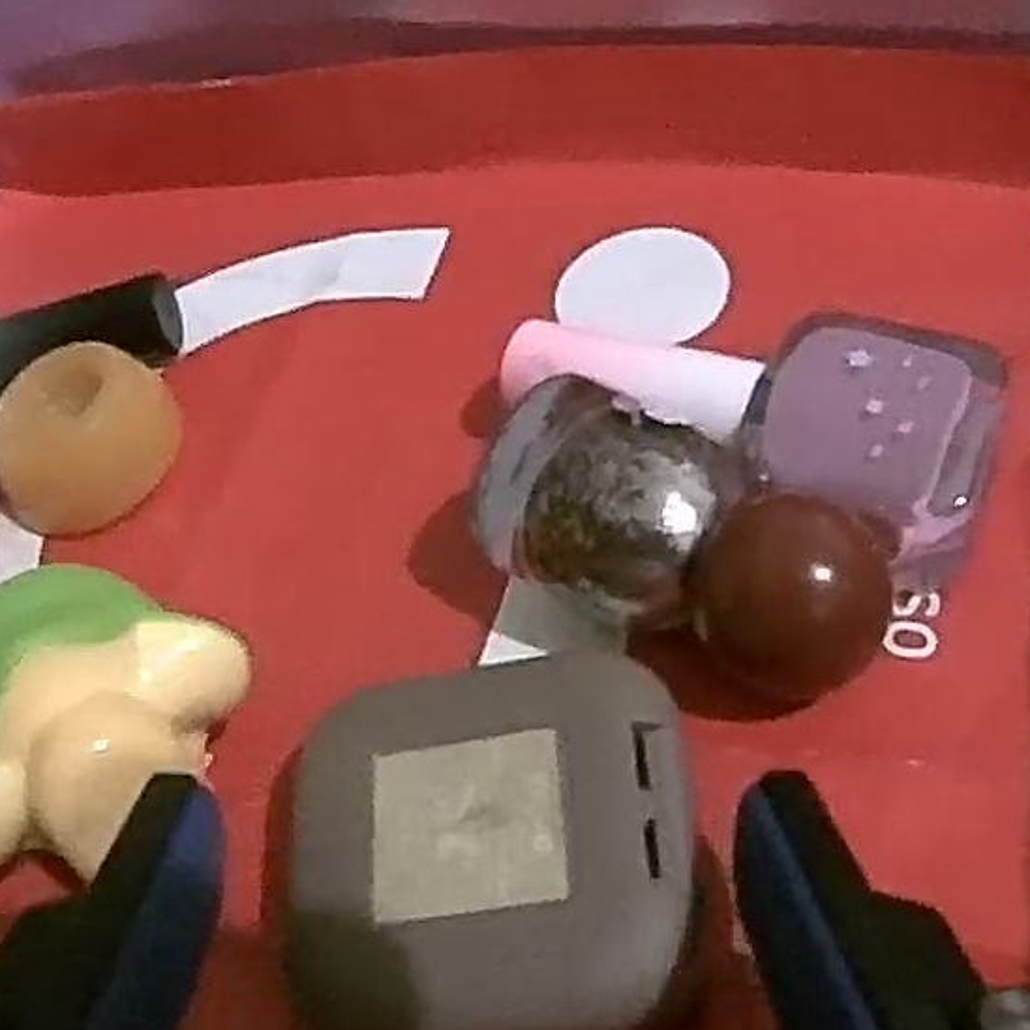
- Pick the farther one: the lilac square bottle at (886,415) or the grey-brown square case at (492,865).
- The lilac square bottle is deeper.
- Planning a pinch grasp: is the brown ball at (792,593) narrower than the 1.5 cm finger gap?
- no
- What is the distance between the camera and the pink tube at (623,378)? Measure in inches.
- That's 6.7 in.
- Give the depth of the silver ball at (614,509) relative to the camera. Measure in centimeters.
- I'd say 14.9 cm.
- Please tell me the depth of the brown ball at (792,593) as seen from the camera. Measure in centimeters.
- Maybe 13.6 cm.
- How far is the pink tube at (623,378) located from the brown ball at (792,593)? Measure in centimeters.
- About 4.8 cm, straight-line.
